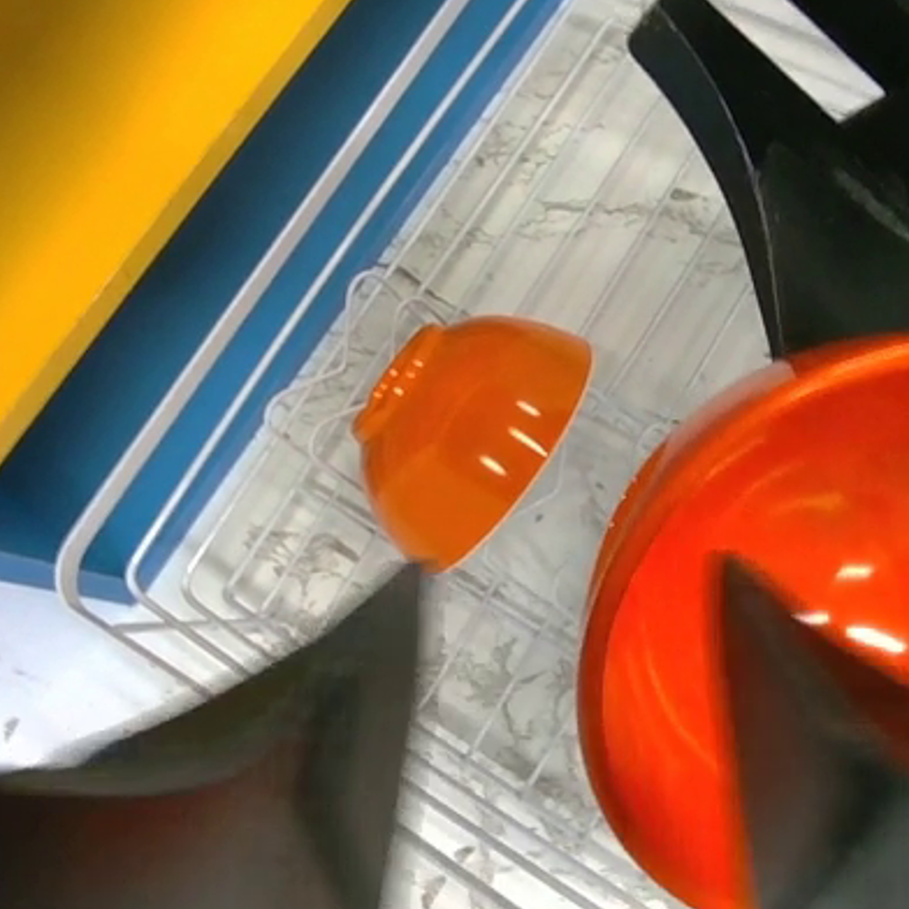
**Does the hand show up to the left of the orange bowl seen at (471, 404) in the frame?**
no

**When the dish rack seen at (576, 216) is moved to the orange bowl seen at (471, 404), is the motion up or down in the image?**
down

